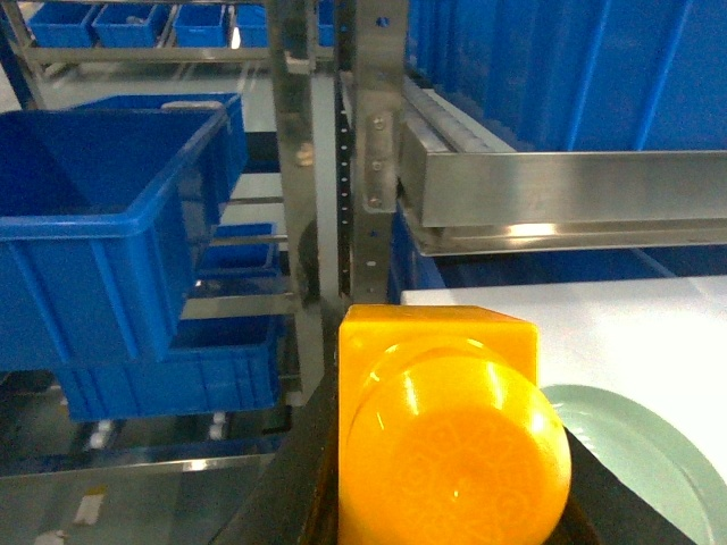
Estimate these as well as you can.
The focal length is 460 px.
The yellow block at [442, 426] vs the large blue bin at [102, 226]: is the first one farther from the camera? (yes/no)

no

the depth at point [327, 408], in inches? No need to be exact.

3

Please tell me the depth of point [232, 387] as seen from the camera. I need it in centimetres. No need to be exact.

89

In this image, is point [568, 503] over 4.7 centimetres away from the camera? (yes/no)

yes

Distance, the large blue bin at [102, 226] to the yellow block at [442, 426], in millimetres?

393

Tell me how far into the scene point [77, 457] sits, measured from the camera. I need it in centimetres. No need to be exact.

84

